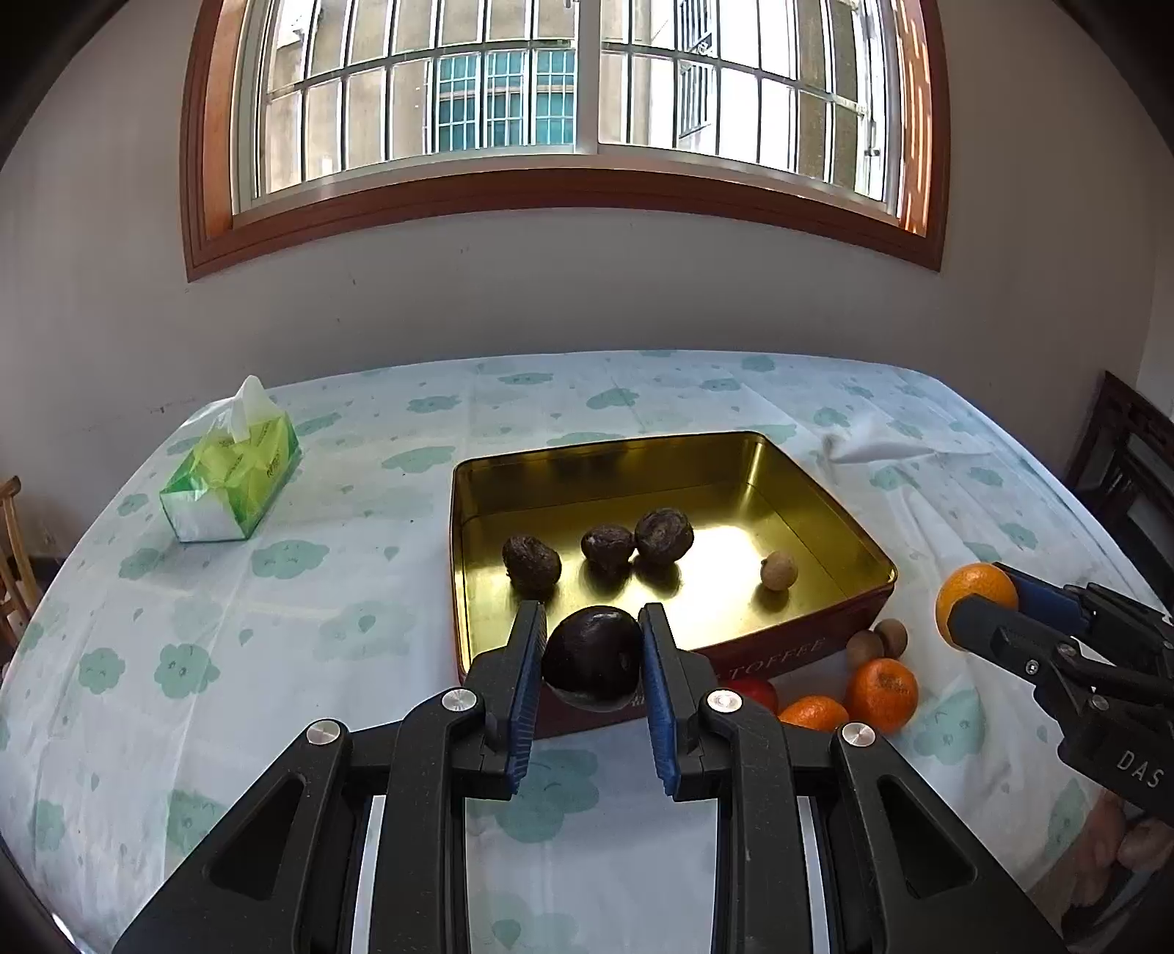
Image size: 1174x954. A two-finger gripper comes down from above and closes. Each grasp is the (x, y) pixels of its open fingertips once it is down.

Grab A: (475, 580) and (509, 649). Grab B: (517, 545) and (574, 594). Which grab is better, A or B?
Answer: B

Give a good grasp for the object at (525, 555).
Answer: [[489, 578], [579, 570]]

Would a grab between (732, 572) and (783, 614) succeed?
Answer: No

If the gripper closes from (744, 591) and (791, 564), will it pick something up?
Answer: Yes

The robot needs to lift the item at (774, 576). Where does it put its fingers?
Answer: [[743, 569], [806, 594]]

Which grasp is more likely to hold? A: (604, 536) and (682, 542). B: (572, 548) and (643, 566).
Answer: B

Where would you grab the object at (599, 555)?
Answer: [[565, 554], [648, 558]]

